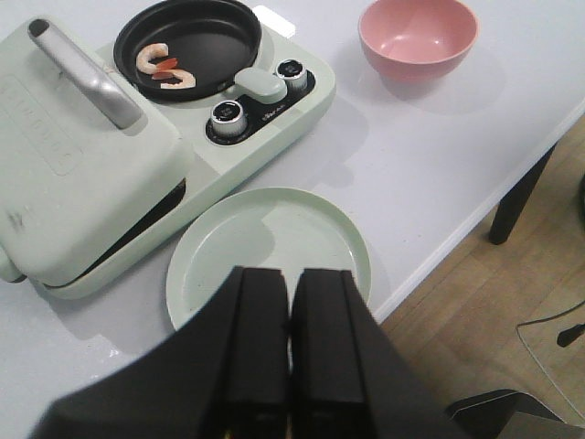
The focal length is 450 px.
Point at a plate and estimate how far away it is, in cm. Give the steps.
Position in the image: (287, 229)
Opposite edges: (169, 265), (361, 238)
Span in pixels = sqrt((361 - 169)**2 + (265 - 238)**2) = 194 px
Physical span ~ 17.8 cm
Distance = focal length * physical span / span in pixels = 450 * 17.8 / 194 = 41.3 cm
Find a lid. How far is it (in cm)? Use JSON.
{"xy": [82, 176], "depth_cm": 36.1}
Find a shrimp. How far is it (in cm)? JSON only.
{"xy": [159, 49], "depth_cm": 51.7}
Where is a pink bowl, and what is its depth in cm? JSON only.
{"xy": [415, 40], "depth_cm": 56.1}
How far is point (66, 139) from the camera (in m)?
0.38
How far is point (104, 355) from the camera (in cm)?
39.4
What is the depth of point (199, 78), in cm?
49.6
